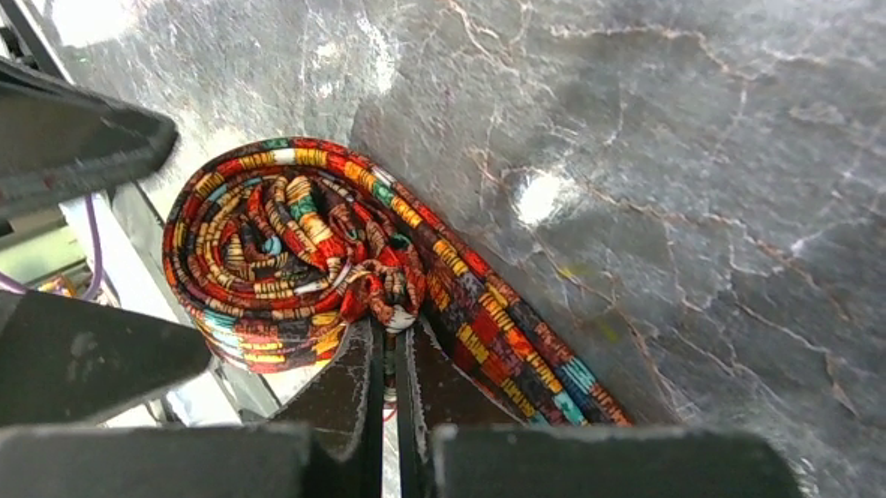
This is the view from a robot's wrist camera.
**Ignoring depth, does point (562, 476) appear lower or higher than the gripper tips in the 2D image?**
lower

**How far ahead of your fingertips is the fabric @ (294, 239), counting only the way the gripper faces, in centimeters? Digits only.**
0.7

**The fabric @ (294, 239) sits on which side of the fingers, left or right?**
left

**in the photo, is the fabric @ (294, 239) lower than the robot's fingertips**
no

